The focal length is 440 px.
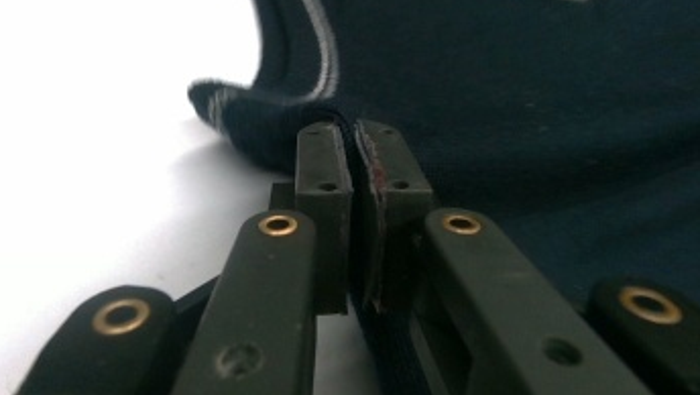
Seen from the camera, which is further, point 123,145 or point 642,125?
point 642,125

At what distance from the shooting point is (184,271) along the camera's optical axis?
138 mm

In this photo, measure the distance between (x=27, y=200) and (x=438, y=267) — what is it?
140 mm

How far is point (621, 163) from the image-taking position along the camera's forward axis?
20.8 cm

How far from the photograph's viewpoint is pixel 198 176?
160mm

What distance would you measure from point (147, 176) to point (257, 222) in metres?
0.096

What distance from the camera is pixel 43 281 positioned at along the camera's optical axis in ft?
0.419

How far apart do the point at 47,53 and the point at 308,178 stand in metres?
0.157

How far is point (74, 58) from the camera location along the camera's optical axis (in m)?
0.178

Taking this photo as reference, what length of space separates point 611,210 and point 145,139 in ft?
0.631

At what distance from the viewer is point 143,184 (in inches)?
6.05

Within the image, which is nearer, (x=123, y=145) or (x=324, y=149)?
(x=324, y=149)

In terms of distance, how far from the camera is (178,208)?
151mm

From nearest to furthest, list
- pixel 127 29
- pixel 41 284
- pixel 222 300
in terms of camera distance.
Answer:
1. pixel 222 300
2. pixel 41 284
3. pixel 127 29

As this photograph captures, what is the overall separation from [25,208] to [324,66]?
129 mm

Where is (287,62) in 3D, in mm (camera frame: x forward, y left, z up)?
(195, 28, 61)

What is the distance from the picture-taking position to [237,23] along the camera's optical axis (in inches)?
8.35

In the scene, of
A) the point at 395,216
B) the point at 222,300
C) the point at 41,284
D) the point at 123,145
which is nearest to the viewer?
the point at 222,300

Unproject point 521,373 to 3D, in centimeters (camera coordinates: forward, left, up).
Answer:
(5.2, -1.9, -2.0)

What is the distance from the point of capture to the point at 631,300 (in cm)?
6.7

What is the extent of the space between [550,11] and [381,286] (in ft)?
0.800

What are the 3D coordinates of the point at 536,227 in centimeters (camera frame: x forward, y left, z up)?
(18.0, -7.4, -1.2)
